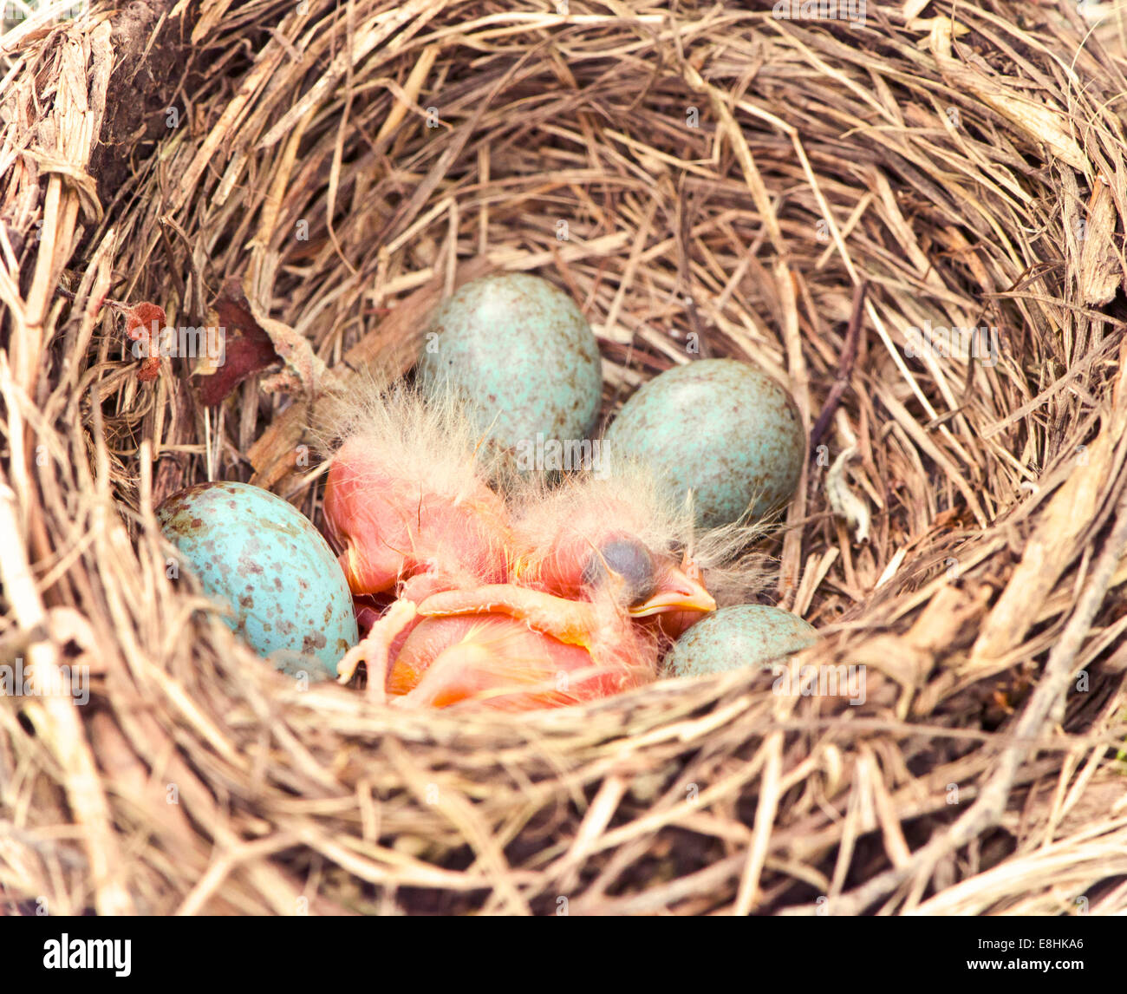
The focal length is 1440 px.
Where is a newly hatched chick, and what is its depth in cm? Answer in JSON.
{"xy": [504, 571], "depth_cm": 18.5}
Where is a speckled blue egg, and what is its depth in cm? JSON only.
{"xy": [265, 572], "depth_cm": 16.4}
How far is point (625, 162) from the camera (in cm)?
21.3
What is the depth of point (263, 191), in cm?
19.6
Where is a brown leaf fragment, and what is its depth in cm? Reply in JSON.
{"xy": [236, 346], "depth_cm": 19.1}
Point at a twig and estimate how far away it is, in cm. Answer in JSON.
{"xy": [842, 365], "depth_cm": 20.4}
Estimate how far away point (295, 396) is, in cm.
19.8
